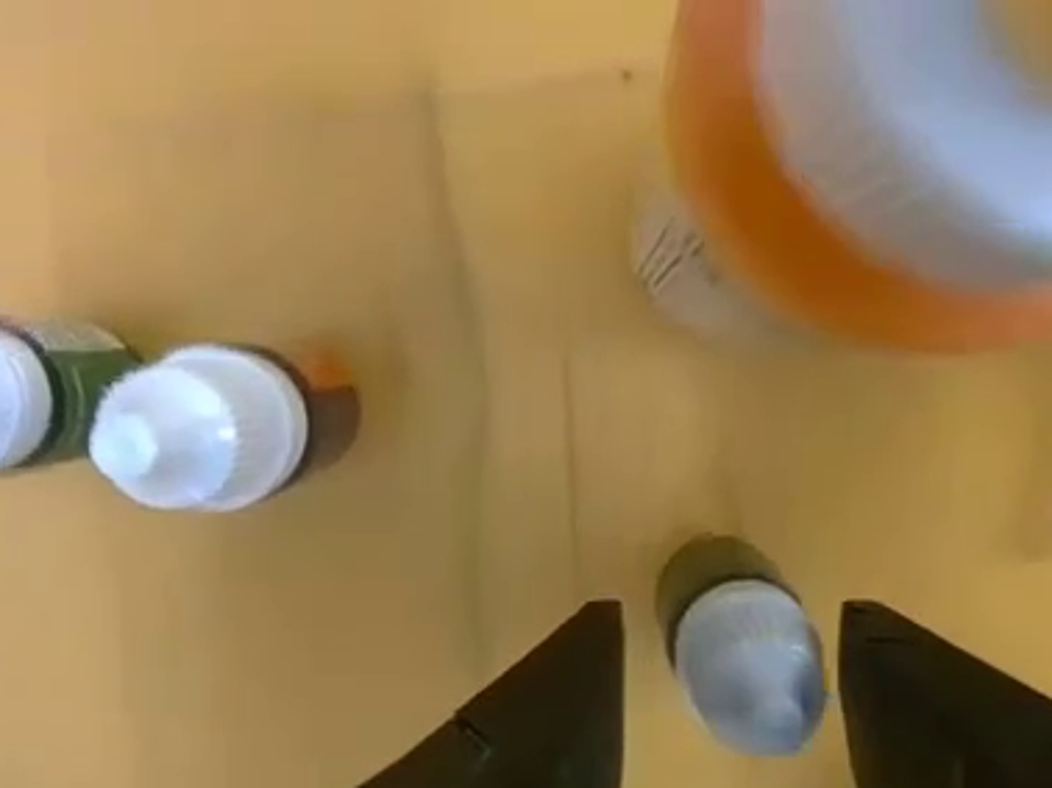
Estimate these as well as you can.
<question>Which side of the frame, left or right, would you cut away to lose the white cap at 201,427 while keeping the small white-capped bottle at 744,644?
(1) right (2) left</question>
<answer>2</answer>
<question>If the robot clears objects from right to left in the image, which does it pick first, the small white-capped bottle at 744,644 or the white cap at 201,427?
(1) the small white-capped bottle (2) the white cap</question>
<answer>1</answer>
